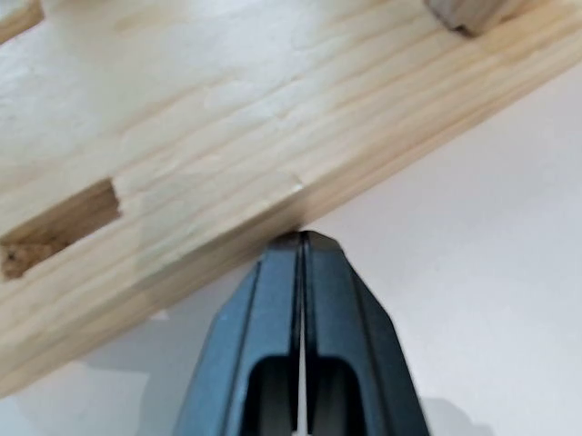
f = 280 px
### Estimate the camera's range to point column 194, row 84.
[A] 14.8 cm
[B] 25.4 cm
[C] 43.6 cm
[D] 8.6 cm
D

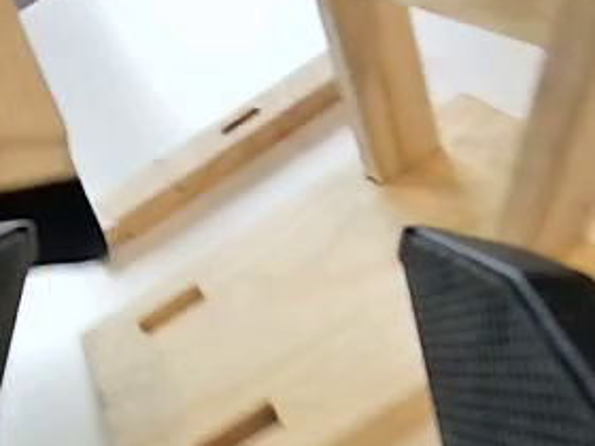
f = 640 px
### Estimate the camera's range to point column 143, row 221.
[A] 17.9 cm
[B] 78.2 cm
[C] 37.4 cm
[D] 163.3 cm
C

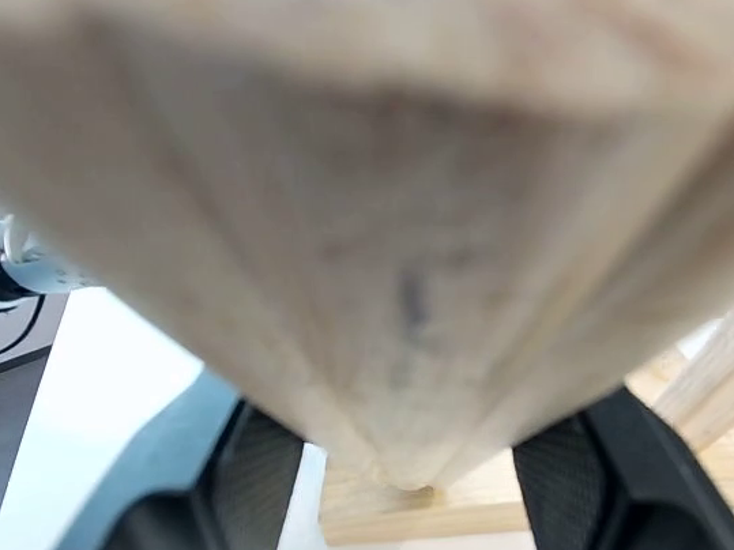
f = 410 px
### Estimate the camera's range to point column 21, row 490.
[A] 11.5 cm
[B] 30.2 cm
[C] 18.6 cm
B

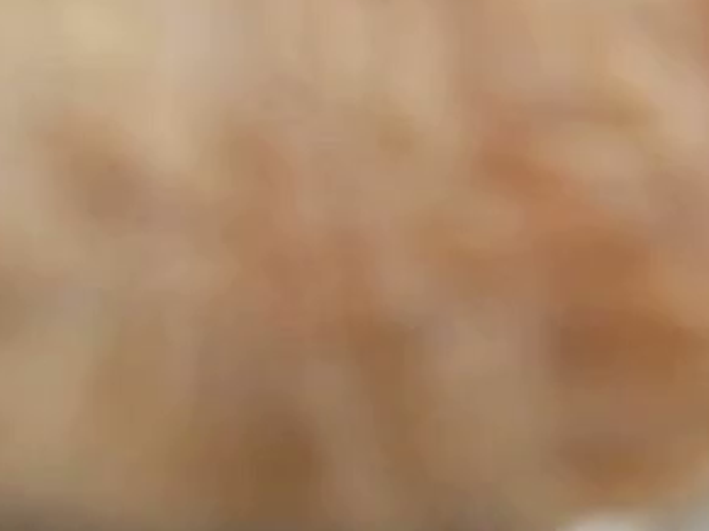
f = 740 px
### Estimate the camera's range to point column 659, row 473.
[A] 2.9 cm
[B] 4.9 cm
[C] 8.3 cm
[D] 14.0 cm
B

